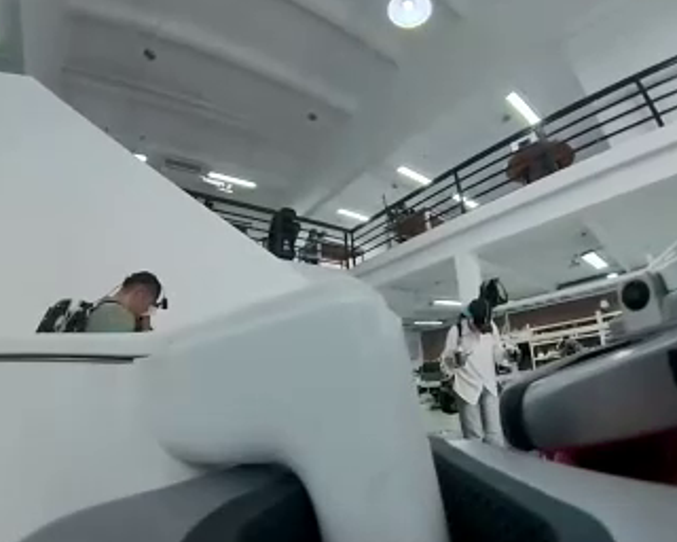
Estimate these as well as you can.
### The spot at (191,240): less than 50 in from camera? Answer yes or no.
no

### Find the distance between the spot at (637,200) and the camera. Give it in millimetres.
about 2471 mm

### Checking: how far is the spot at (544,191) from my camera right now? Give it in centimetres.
about 296.6 cm

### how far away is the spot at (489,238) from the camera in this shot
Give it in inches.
about 138.6 in

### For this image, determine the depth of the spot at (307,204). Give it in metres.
about 8.341 m

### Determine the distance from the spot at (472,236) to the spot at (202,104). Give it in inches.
about 205.3 in

